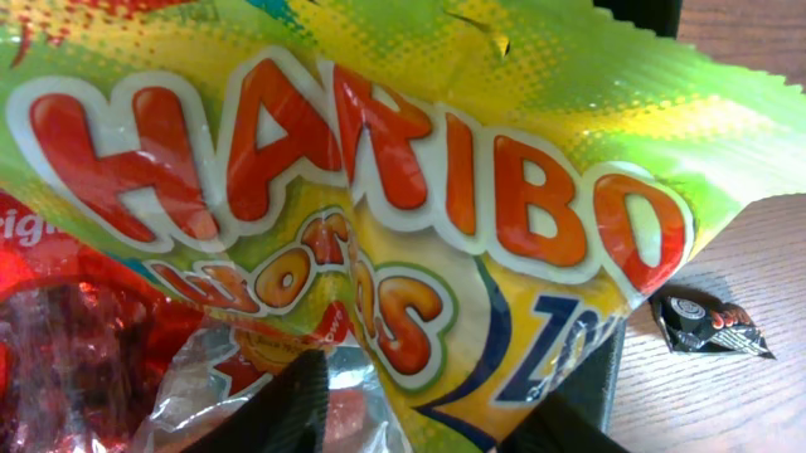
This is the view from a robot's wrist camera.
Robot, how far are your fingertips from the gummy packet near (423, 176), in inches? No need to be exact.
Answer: Roughly 2in
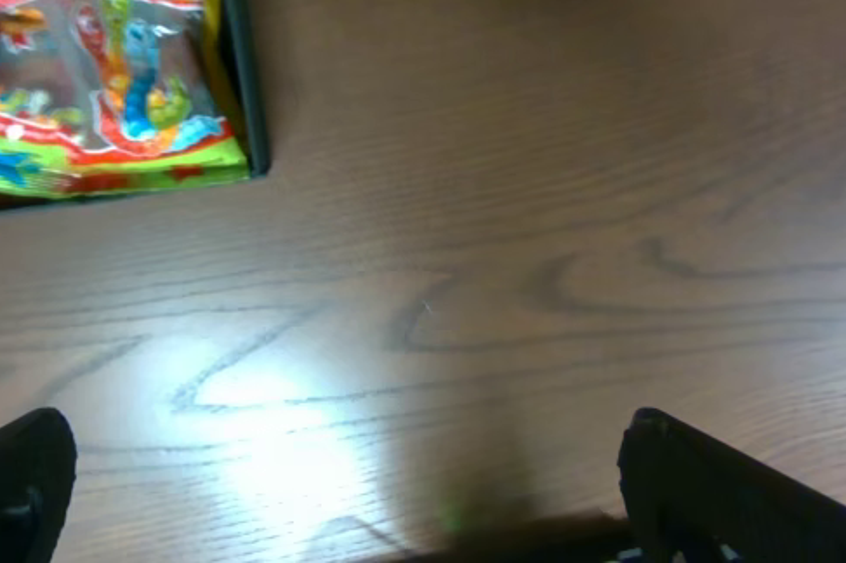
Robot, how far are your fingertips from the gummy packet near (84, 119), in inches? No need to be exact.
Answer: Roughly 8in
